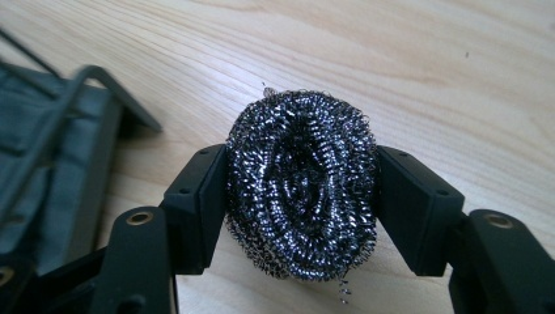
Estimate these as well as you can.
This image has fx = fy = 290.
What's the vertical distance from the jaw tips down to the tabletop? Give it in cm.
2.7 cm.
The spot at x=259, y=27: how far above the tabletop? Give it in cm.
0.0 cm.
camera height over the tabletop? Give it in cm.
13.7 cm.
